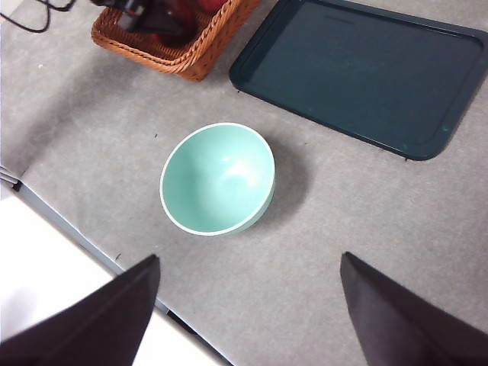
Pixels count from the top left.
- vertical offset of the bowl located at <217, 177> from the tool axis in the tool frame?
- 6.4 centimetres down.
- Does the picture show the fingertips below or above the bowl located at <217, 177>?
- Below.
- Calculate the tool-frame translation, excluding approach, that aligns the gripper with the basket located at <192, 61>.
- 6.7 centimetres left, 5.8 centimetres up.
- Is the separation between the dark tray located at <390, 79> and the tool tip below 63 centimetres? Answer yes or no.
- Yes.
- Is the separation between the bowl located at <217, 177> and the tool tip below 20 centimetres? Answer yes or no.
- No.
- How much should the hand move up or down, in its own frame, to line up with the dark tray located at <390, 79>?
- 4.0 centimetres up.
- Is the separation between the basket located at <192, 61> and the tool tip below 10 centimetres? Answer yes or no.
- No.
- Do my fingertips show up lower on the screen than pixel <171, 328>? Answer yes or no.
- No.
